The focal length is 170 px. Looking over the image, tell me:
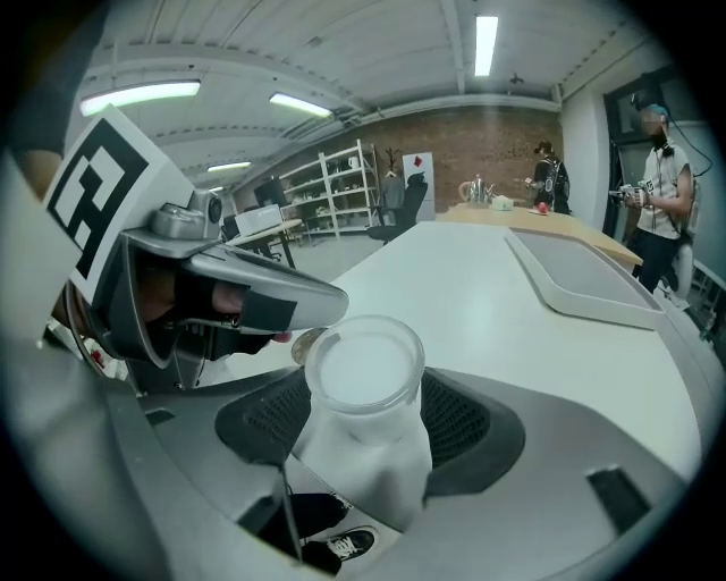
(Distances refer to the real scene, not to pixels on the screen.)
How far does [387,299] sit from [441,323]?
92mm

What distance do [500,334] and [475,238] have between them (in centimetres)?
38.6

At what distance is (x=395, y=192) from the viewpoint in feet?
9.886

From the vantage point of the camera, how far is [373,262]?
15.36 inches

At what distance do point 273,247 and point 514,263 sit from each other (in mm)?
4965

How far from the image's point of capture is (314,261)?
9.345ft

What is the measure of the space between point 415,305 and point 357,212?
4402 millimetres

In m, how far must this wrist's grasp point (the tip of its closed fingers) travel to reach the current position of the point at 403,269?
0.266

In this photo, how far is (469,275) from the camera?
28.1 centimetres

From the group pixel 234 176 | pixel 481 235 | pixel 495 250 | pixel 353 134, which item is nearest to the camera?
pixel 495 250

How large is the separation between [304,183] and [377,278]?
465.2 cm

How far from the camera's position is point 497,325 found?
6.89 inches

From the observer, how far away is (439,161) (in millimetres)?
2792

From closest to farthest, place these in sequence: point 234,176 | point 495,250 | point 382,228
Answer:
point 495,250, point 382,228, point 234,176

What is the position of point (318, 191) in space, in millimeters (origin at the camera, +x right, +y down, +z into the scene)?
(-1124, -2469, 4090)

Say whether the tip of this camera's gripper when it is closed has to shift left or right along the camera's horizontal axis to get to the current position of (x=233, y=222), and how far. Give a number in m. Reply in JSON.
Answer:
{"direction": "left", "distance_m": 2.808}

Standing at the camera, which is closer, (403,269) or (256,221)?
(403,269)

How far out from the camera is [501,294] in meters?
0.219

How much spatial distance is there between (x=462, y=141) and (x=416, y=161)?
1.091 m

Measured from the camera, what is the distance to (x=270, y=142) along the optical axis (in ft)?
11.278

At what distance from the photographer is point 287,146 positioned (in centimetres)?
397.1

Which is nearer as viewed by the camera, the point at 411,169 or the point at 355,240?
the point at 411,169

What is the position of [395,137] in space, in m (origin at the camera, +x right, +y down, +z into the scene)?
(0.710, -3.079, 2.889)

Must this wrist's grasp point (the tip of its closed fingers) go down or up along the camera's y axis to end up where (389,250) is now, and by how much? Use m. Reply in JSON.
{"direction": "up", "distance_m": 0.147}

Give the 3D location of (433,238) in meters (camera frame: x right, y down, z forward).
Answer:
(0.219, -0.141, 0.484)

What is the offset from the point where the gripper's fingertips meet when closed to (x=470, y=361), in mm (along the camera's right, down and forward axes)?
(116, 23, 40)

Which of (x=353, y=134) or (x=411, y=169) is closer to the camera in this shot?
(x=411, y=169)
